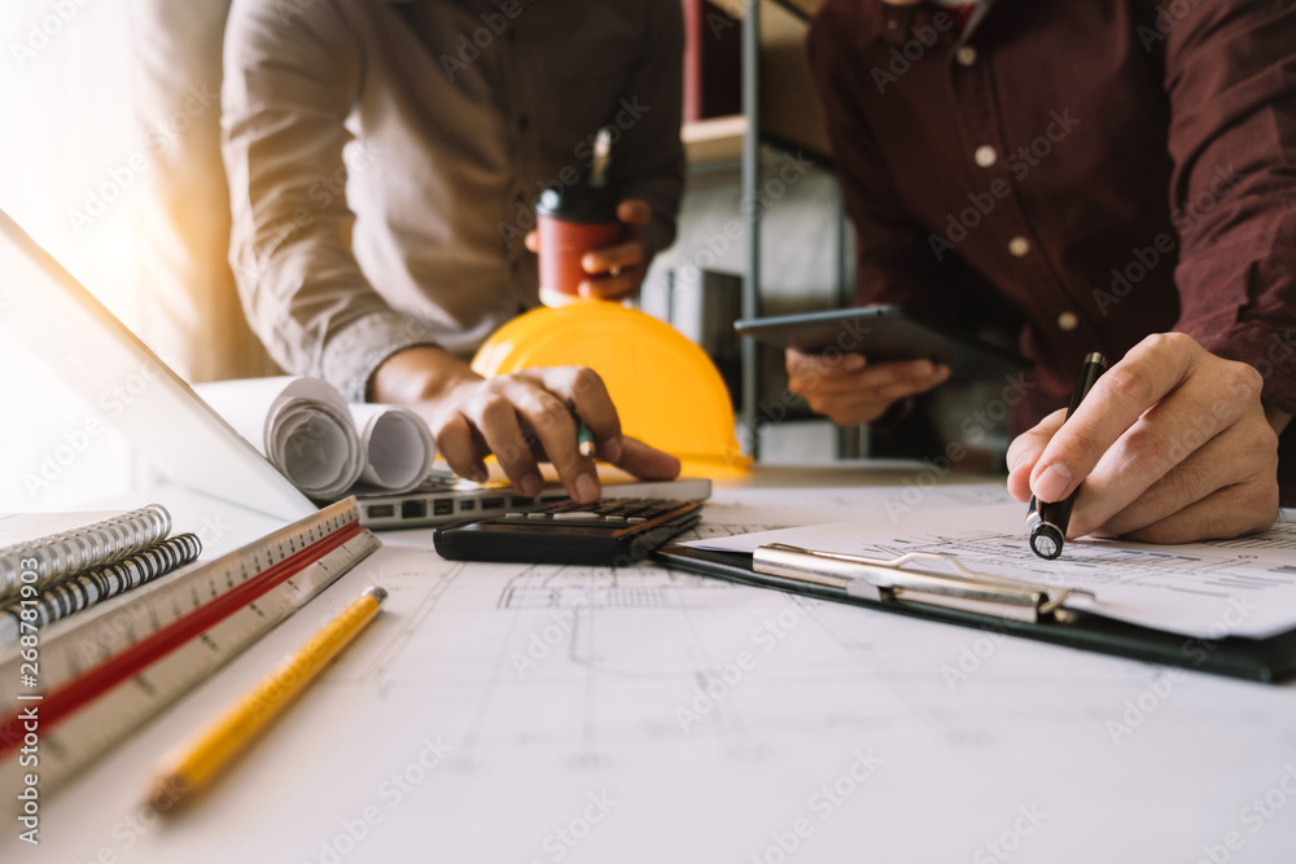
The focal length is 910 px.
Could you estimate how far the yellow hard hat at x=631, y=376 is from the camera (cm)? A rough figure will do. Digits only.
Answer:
75
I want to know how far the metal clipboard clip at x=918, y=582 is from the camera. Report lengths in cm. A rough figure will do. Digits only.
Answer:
29
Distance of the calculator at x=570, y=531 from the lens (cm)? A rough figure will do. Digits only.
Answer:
38
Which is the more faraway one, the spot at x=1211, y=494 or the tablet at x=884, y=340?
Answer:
tablet at x=884, y=340
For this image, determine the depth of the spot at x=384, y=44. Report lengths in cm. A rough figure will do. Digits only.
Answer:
87
